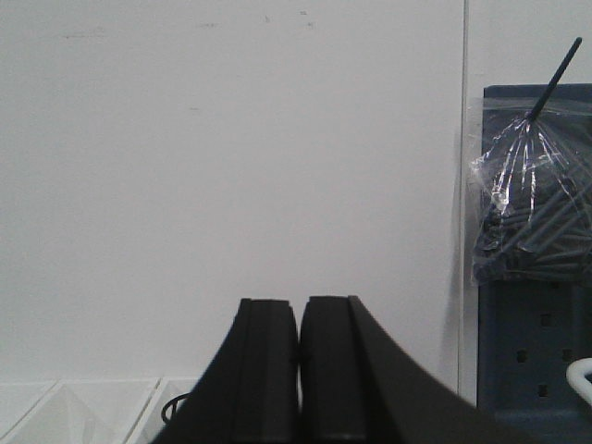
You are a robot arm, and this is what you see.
The camera sees the point at 590,366 at a depth of 56.1 centimetres.
distance from the point at 54,254 to the point at 16,90 is roughly 25.2 centimetres
The photo places the point at 54,254 at a depth of 71.0 centimetres.
The camera is separated from the point at 404,228 by 71.2 centimetres.
